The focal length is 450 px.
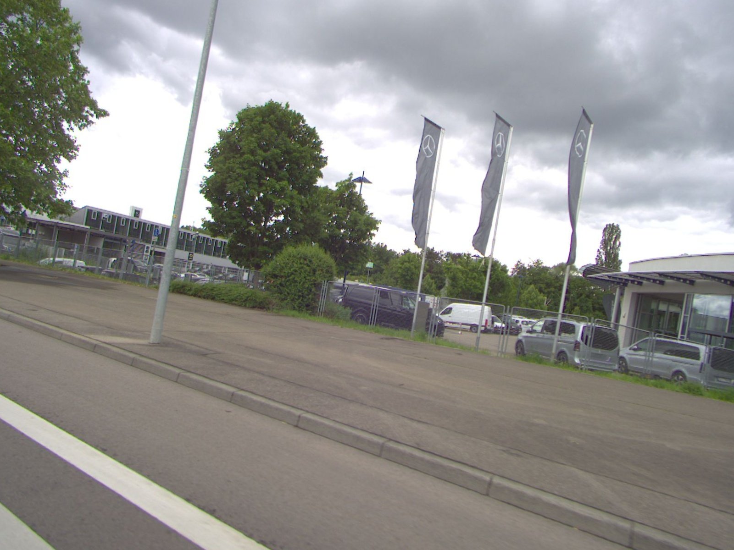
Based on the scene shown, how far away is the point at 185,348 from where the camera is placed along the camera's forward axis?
24.4ft

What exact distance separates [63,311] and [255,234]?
13.5m

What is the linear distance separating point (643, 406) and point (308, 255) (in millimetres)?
13787

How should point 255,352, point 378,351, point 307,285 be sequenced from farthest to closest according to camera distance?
point 307,285 → point 378,351 → point 255,352

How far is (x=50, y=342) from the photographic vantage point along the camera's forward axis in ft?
23.2

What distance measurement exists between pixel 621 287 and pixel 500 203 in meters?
20.5

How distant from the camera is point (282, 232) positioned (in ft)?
72.6

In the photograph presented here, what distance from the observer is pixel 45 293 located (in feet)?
42.7

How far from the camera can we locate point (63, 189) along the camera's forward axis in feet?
86.8

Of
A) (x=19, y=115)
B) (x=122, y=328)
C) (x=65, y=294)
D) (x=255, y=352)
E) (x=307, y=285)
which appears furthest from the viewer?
(x=19, y=115)

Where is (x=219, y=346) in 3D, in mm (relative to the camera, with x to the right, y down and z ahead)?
(-2638, 1234, 8087)

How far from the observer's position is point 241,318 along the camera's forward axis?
46.7 feet

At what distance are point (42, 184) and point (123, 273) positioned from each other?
19.2 ft

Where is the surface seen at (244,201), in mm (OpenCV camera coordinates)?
(-5666, -3263, 21069)

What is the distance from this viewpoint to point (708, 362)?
47.9 ft

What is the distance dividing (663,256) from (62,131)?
117 ft

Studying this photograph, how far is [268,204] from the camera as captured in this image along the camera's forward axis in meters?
21.8

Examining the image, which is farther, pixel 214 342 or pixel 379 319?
pixel 379 319

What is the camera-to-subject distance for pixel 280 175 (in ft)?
70.5

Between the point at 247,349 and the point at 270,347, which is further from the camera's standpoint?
the point at 270,347

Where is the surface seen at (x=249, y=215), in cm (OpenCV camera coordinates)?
(-592, -289, 2284)

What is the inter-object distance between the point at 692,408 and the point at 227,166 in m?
19.1
